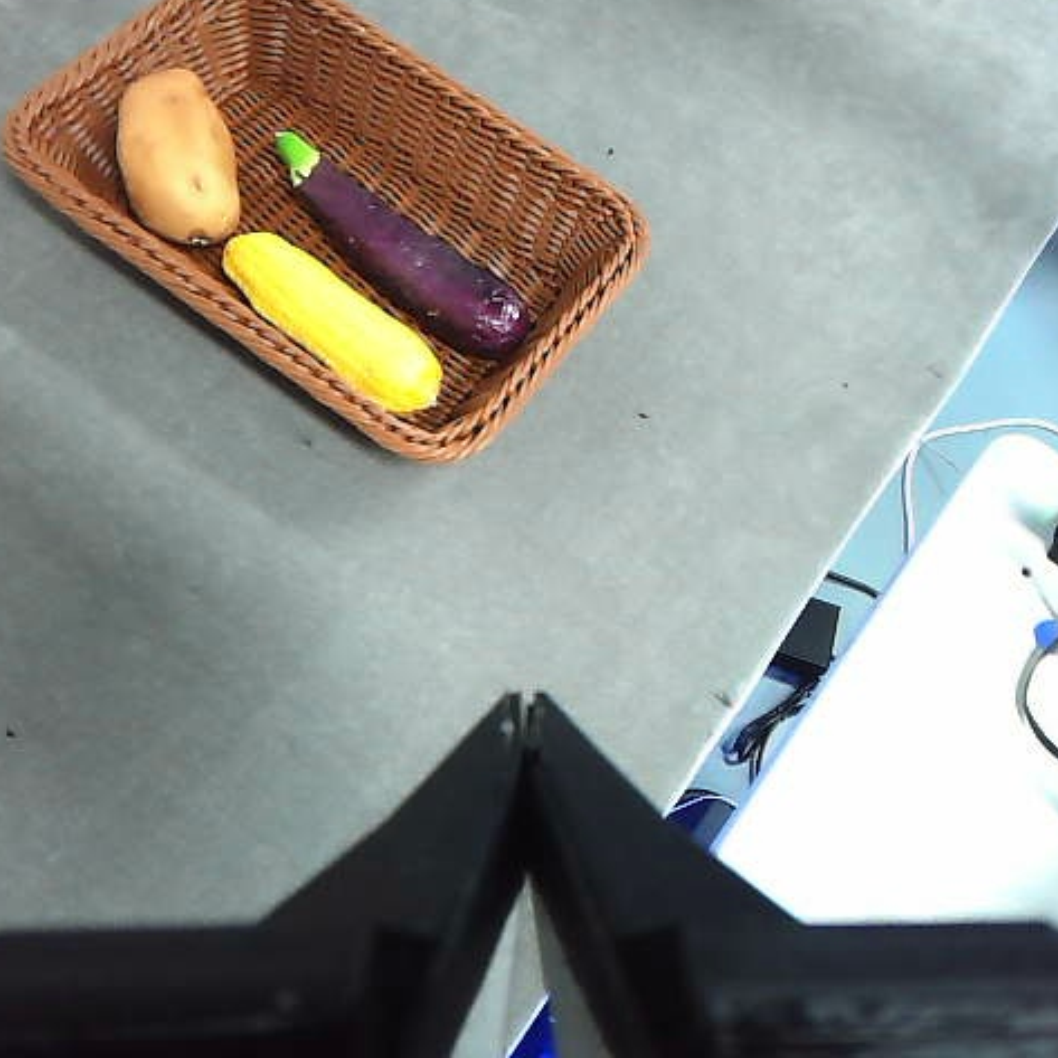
For a person facing the camera, which one is on their left, the eggplant or the potato?
The eggplant
If motion from the eggplant's position to the potato's position continued one more equal step, would it end up to the left or right of the potato?
Left
